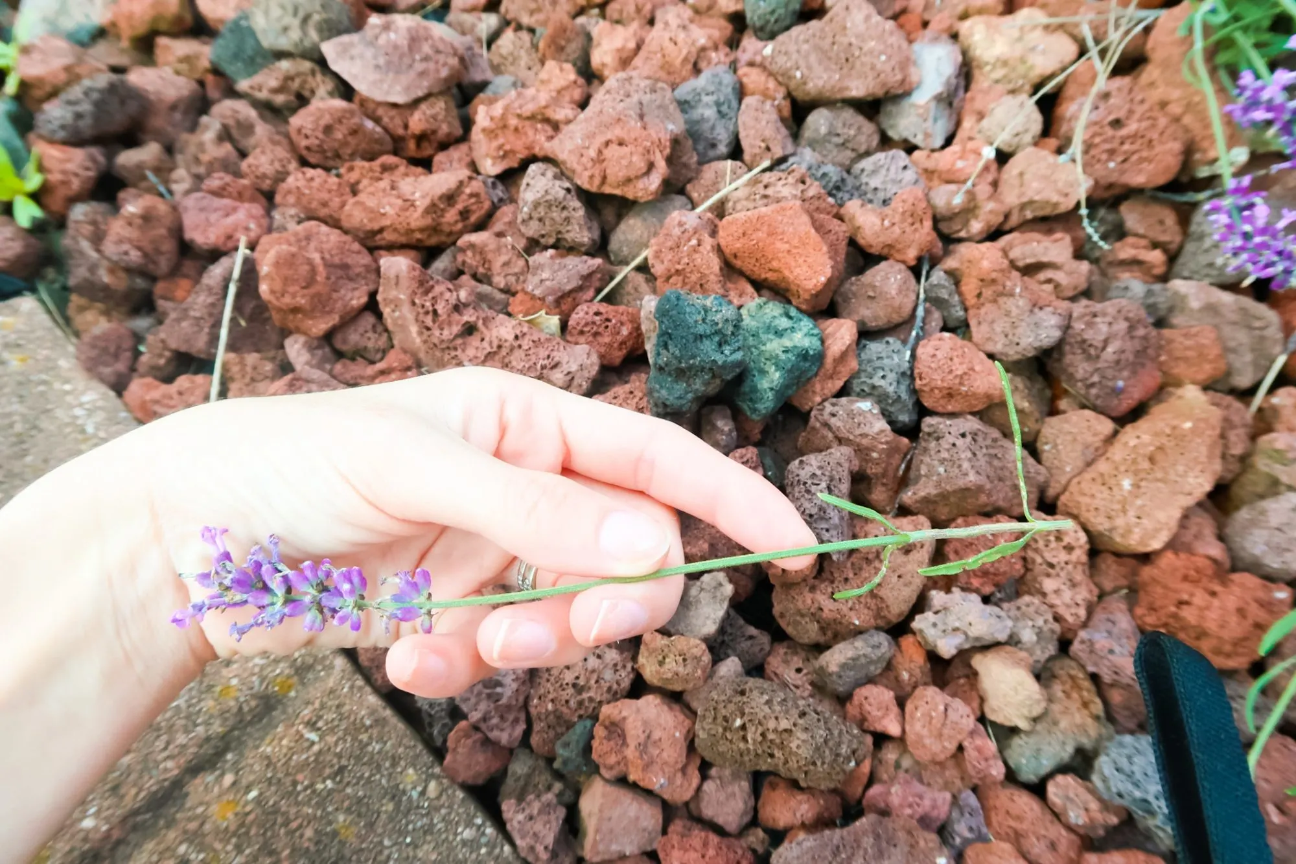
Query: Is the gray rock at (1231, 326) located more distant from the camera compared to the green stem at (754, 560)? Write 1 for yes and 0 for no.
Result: 1
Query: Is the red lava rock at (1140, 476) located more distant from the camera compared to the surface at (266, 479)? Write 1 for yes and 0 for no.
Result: 1
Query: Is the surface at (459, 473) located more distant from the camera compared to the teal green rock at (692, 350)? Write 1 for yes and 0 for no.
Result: 0
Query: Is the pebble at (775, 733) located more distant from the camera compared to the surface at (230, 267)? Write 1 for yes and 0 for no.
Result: 0
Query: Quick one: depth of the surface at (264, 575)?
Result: 16.2 centimetres
